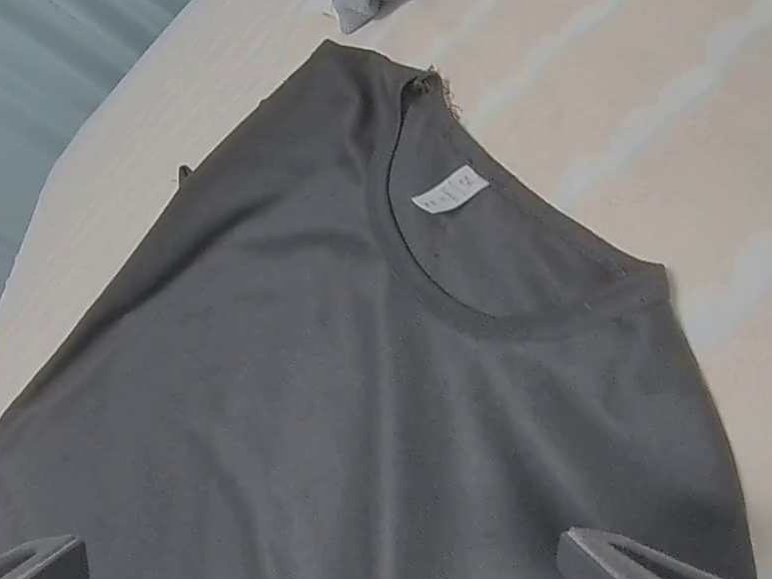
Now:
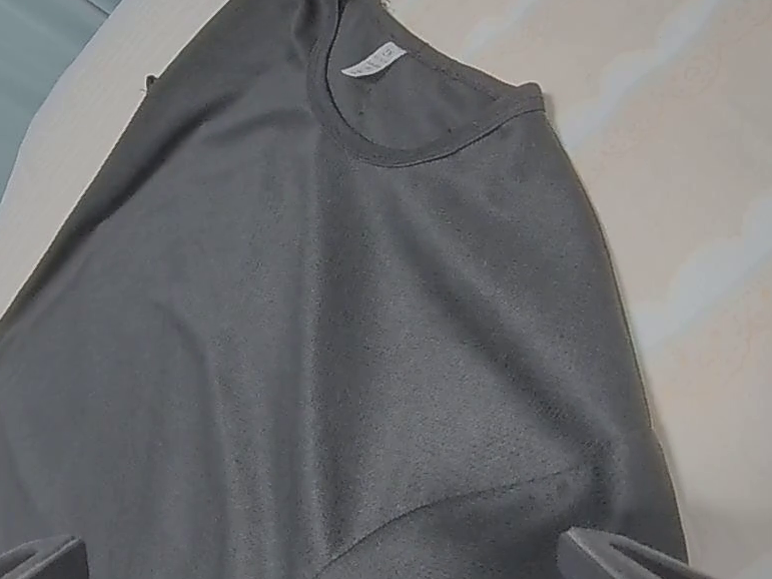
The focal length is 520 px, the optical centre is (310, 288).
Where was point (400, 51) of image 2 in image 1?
[480, 181]
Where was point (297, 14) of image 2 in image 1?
[352, 113]
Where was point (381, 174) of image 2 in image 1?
[467, 344]
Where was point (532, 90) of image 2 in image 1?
[657, 273]
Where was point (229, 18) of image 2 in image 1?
[274, 111]
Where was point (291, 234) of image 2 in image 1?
[356, 397]
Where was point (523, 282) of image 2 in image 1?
[647, 527]
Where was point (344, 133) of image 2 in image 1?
[417, 278]
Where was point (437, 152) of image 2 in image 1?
[536, 329]
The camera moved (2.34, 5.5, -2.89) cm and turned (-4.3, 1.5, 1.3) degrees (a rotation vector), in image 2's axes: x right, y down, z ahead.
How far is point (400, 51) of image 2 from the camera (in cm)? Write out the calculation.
In image 1: (480, 181)
Lens distortion: too large to triangulate
Depth ≈ 25.1 cm
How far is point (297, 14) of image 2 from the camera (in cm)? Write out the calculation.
In image 1: (352, 113)
Lens distortion: too large to triangulate
Depth ≈ 32.1 cm
